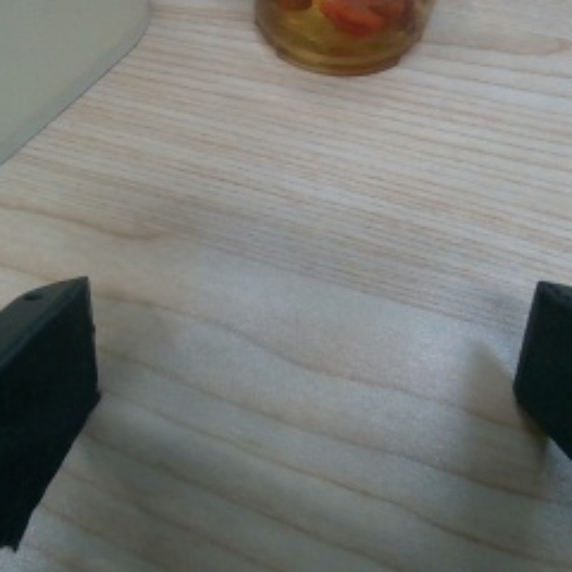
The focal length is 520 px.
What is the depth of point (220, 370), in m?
0.103
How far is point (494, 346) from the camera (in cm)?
10.5
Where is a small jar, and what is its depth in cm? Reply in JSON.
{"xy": [337, 36], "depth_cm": 13.2}
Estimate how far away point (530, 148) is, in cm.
12.8
